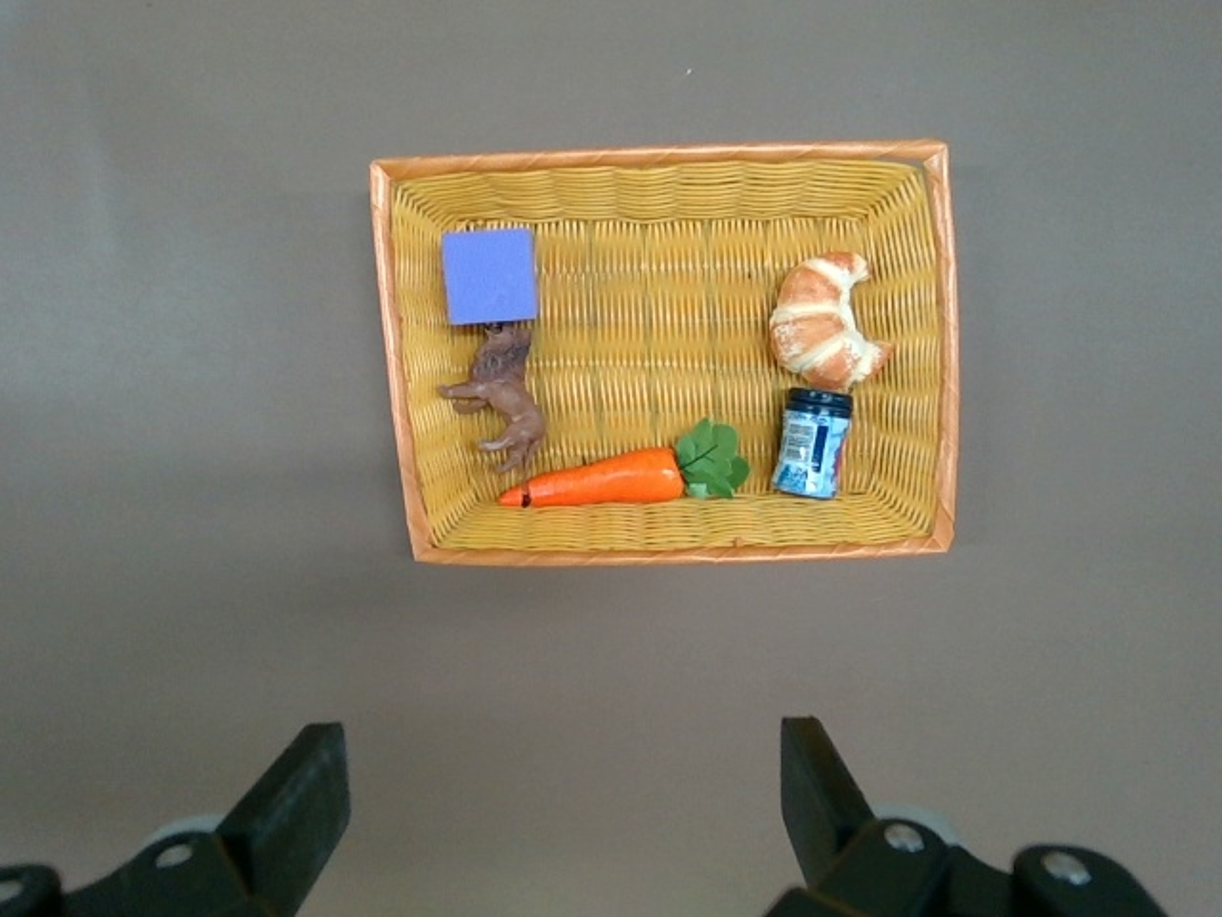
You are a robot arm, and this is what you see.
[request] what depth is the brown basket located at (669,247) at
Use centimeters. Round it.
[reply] 55 cm.
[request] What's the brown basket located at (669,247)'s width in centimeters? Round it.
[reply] 39 cm.
